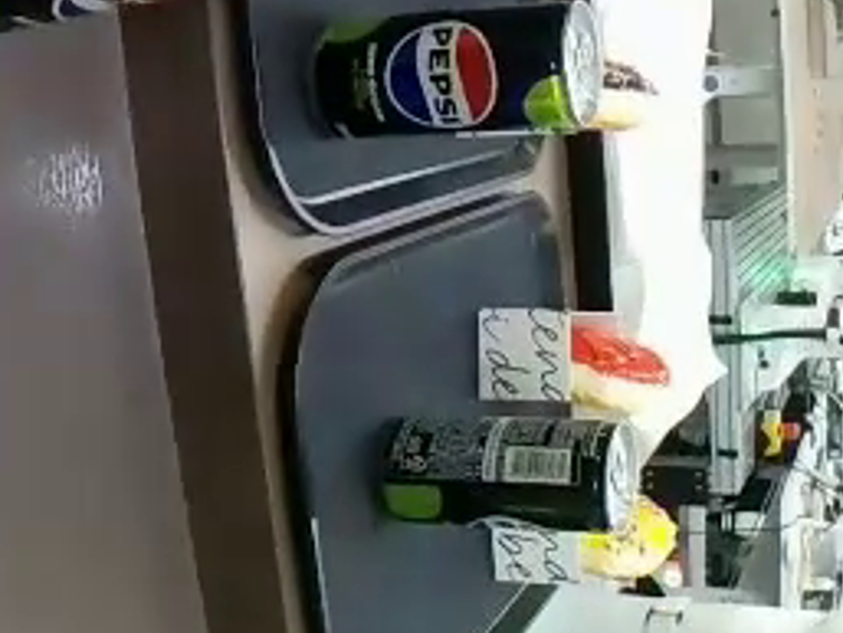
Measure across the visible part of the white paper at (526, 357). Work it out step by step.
Actual span ≈ 5.1 cm
Edges: (480, 357), (569, 357)
Span in pixels = 569 - 480 = 89 px
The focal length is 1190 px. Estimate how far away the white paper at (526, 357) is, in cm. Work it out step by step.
Distance = focal length × actual span / span in pixels = 1190 × 5.1 / 89 = 68.2 cm
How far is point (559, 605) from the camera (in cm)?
113.7
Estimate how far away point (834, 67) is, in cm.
324.3
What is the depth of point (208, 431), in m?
0.41
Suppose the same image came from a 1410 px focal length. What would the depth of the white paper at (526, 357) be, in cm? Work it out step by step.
Distance = focal length × actual span / span in pixels = 1410 × 5.1 / 89 = 80.8 cm
